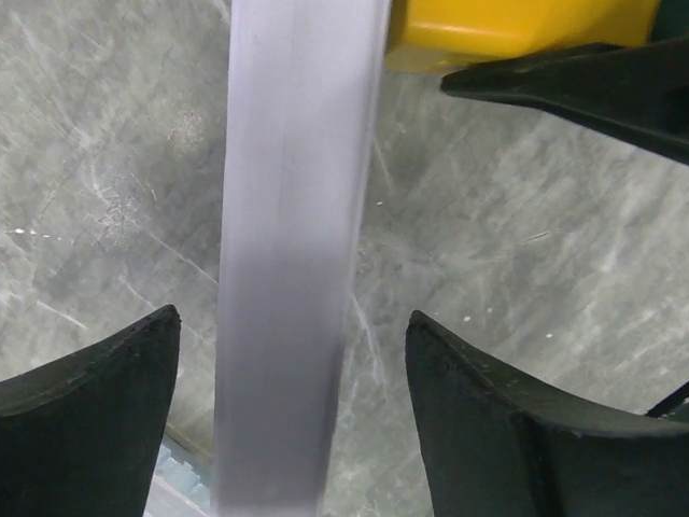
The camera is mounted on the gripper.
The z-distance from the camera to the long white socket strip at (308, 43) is 3.4 inches.
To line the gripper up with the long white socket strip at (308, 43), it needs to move 0.2 inches to the right.
